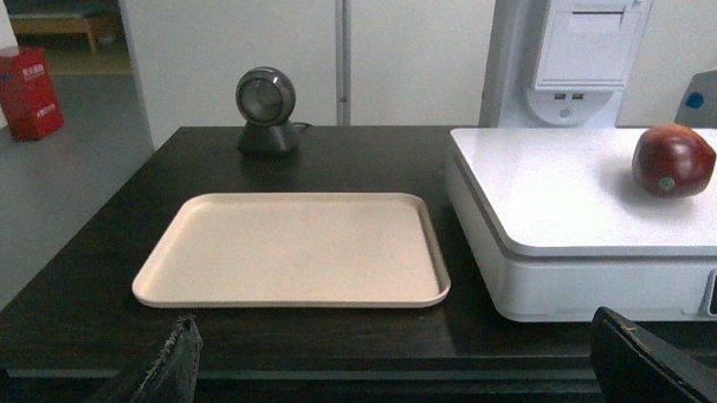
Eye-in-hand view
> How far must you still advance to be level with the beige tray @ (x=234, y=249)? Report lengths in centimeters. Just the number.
36.2
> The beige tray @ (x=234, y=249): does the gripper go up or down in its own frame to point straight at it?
down
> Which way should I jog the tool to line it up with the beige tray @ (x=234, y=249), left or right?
left
